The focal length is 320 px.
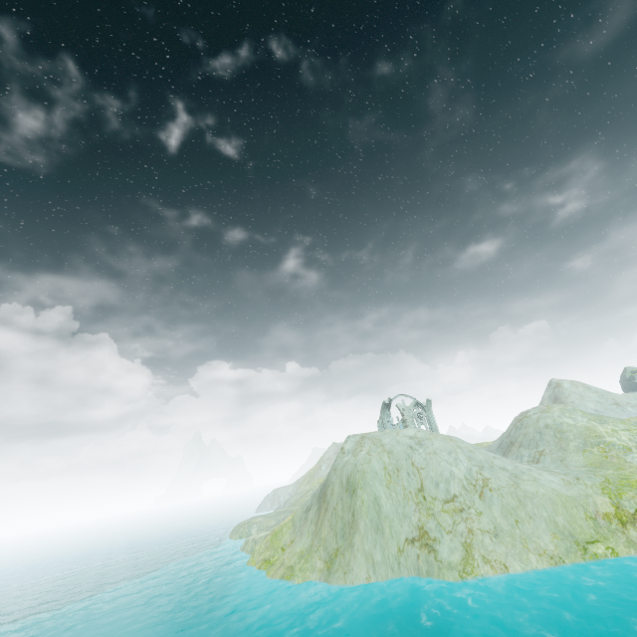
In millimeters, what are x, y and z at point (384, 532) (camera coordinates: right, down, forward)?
(4299, 13932, 20688)

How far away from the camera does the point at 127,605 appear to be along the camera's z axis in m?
32.8

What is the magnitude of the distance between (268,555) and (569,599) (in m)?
22.4

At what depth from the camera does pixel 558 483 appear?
20.1 meters

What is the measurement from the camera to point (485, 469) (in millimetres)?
21766

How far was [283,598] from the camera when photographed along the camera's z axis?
20859mm

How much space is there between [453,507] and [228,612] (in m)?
18.7

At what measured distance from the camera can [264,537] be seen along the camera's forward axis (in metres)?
32.5

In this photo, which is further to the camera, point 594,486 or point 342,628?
point 594,486

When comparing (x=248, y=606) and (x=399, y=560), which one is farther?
(x=248, y=606)

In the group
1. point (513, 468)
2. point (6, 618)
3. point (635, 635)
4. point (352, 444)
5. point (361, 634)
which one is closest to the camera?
point (635, 635)

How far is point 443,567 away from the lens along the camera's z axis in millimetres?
17906

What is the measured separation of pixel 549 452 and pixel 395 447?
39.2 ft

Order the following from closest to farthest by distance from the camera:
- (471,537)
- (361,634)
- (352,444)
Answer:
(361,634)
(471,537)
(352,444)

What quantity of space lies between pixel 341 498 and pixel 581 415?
20.8m

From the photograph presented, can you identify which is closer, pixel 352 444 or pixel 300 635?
pixel 300 635

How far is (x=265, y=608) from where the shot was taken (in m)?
21.0

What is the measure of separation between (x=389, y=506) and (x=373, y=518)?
1326 millimetres

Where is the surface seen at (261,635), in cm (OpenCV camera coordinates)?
(-349, 1932, 1941)

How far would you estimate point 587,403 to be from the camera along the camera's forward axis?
5962cm

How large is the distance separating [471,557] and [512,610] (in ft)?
9.90

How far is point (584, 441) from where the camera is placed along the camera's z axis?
77.6 feet

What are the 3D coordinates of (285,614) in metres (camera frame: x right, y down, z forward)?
(-2.07, 18.40, 19.80)
